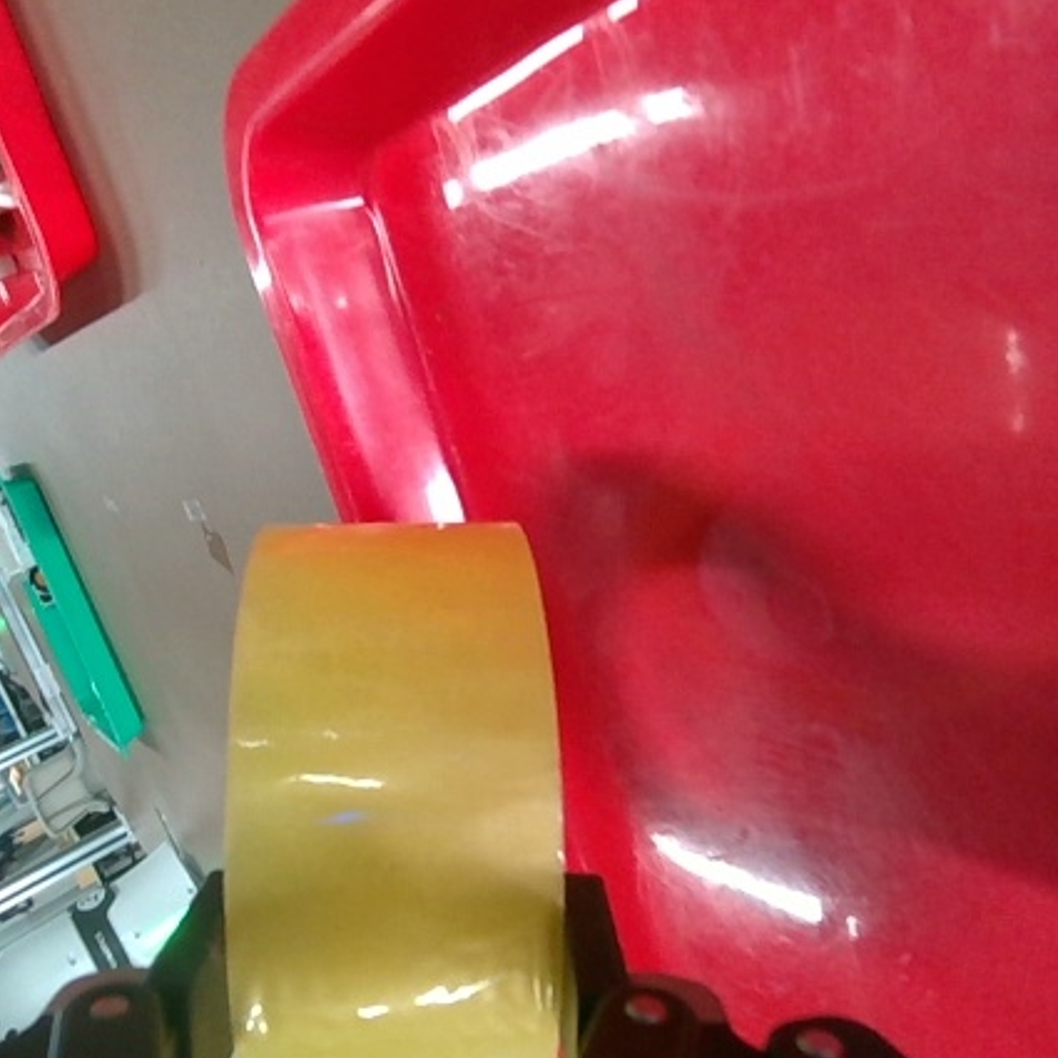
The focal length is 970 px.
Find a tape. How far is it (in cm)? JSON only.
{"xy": [394, 772], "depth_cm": 14.1}
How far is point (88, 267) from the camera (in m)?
0.498
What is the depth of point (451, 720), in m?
0.145
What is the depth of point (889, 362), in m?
0.150
